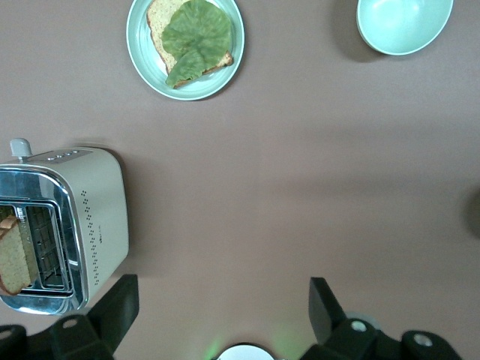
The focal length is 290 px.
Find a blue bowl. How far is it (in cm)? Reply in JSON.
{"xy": [395, 26], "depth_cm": 46.7}
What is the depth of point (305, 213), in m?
0.580
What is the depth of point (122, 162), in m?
0.573
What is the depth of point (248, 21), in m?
0.490
